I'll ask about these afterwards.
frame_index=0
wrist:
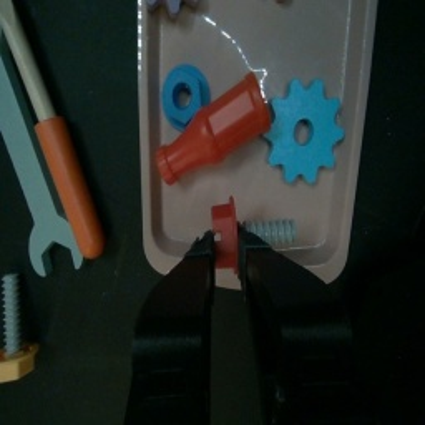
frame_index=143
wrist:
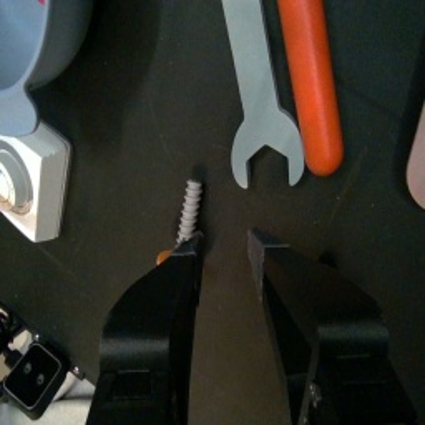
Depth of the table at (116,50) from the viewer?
186 millimetres
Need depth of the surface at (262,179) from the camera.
173 millimetres
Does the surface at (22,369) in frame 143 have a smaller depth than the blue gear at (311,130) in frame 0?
no
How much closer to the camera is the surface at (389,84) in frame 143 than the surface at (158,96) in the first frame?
63 millimetres
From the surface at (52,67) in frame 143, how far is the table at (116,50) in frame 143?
46 millimetres
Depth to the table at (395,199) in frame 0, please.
205 millimetres
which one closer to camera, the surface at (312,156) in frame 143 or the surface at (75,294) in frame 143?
the surface at (312,156) in frame 143
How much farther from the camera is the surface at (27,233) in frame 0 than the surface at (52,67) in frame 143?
72 millimetres
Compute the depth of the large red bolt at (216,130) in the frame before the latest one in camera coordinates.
171 millimetres
